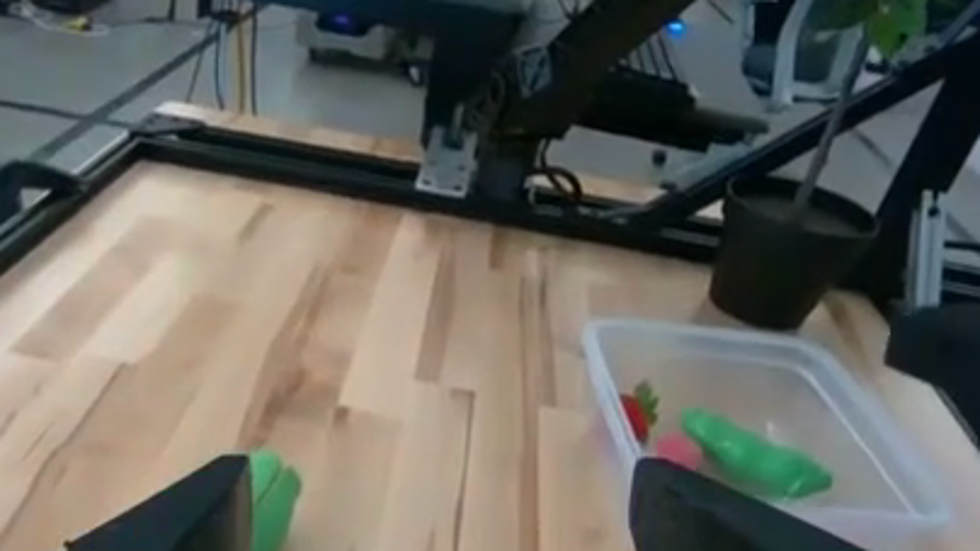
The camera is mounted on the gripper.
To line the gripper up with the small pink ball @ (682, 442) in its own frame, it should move 18.6 centimeters right and 16.9 centimeters down.
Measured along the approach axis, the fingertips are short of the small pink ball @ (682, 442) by 35.4 centimeters.
